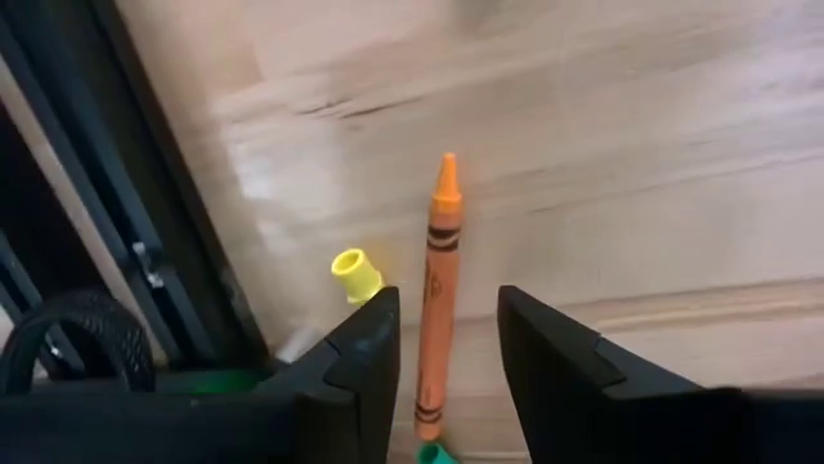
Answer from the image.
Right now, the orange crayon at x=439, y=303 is 0.4 centimetres from the gripper tips.
